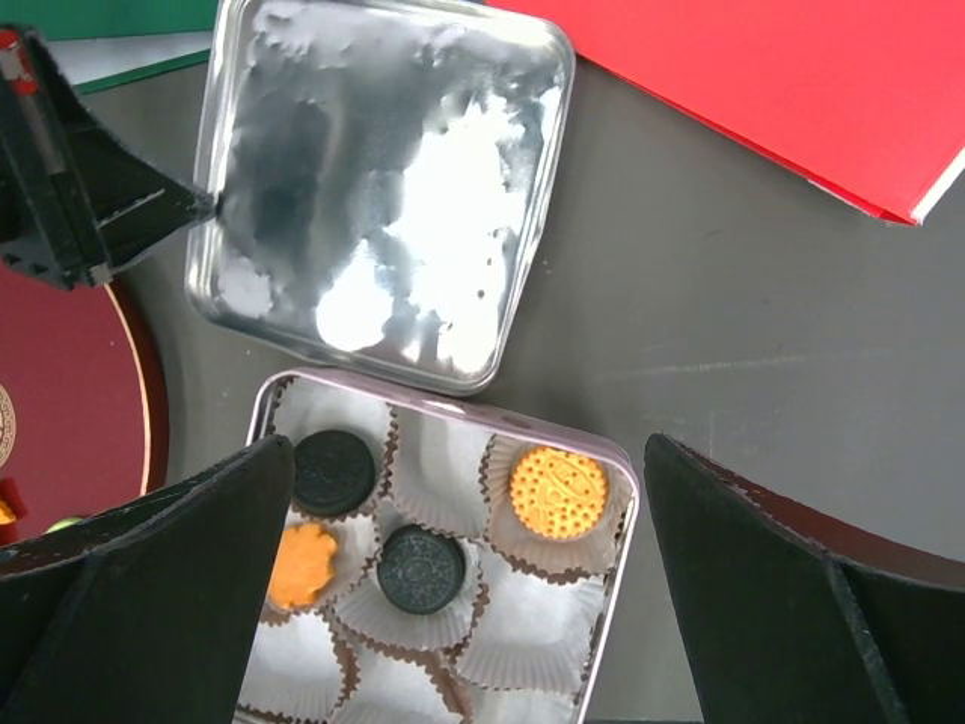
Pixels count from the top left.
the on-screen vertical direction for getting the gold emblem to the lid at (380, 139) is up
Relative to the gold emblem, the gripper is on the right.
In this photo, the way the lid must go, left or right, to reach the gold emblem is left.
Vertical direction in the photo, the orange round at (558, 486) to the lid: up.
